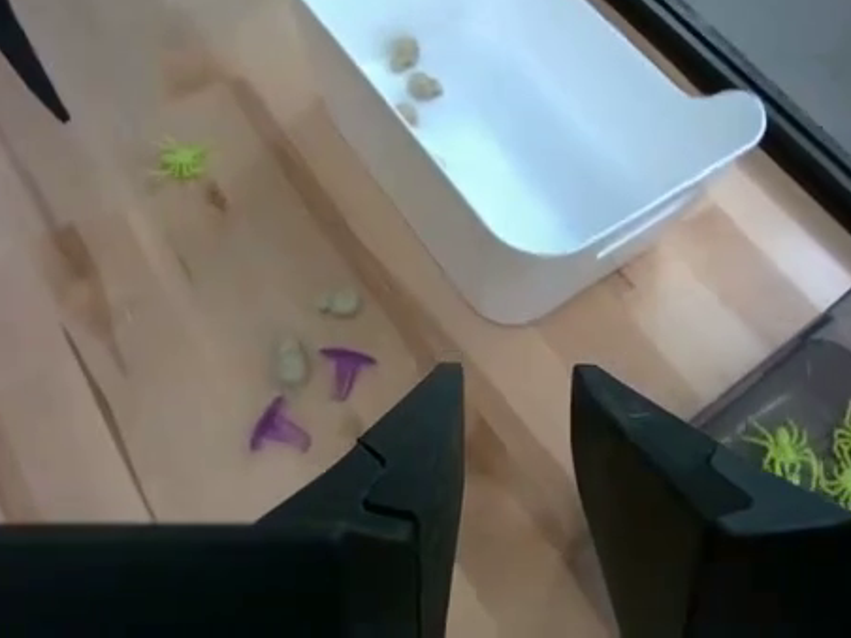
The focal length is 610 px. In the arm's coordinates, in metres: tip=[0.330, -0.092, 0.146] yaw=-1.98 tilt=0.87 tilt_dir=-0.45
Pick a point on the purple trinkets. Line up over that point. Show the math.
Purple trinkets: pixel (345, 364)
Spot straight below the gripper: (476, 528)
Offset right in the picture ≈ -0.058 m
Offset up in the picture ≈ 0.066 m
Picture right, in the arm's axes = (cos(yaw), sin(yaw)) = (cos(-1.98), sin(-1.98)) = (-0.398, -0.917)
Picture up, in the arm's axes = (-sin(yaw), cos(yaw)) = (0.917, -0.398)
Move = offset right * picture right + offset up * picture up = -0.058 * (-0.398, -0.917) + 0.066 * (0.917, -0.398) = (0.084, 0.027) m
Target = tip + move = (0.330, -0.092) + (0.084, 0.027) = (0.414, -0.065) m
Length of the move = sqrt(0.084^2 + 0.027^2) = 0.088 m
Lined up to begin with (within 0.02 m)? 0.088 >= 0.02, so no
